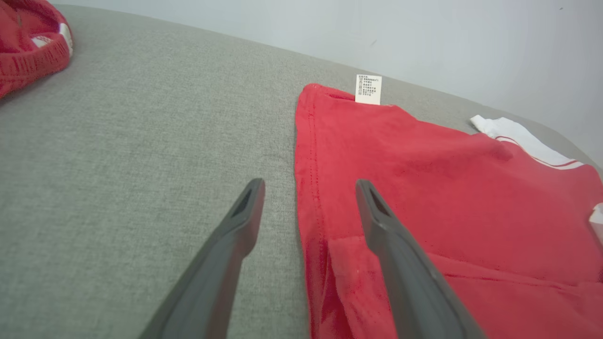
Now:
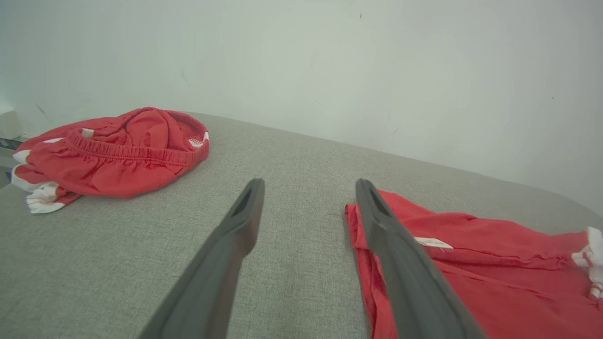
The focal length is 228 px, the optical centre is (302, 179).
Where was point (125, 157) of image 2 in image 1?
out of view
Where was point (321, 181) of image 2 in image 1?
[259, 104]
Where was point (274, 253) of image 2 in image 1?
[155, 229]
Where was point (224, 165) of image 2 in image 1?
[94, 79]
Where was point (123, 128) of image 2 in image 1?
out of view
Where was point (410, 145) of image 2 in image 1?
[389, 63]
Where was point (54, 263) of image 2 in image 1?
out of view
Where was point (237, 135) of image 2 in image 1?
[134, 34]
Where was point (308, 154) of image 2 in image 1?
[245, 64]
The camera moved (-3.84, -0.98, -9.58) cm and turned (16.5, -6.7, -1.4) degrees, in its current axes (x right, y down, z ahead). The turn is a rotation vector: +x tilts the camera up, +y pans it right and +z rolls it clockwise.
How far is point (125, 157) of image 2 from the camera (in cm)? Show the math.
Match in image 1: out of view, so can't triangulate
Depth by eye: about 23.8 cm
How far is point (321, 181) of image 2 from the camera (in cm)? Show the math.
Match in image 1: (259, 104)
Lens distortion: small
Without the rotation = (259, 104) rotated by (-16.5, 6.7, 1.4) degrees = (289, 172)
Parallax in x = 289 - 321 = -32 px
Pixels from centre = 289 - 302 = -13 px
Depth = (focal length * move right - pixels from centre * move ahead) / parallax = (228 * (-3.84) - (-13) * (-9.58)) / (-32) = (-875.52 - 124.54) / (-32) = -1000.06 / (-32) = 31.3 cm
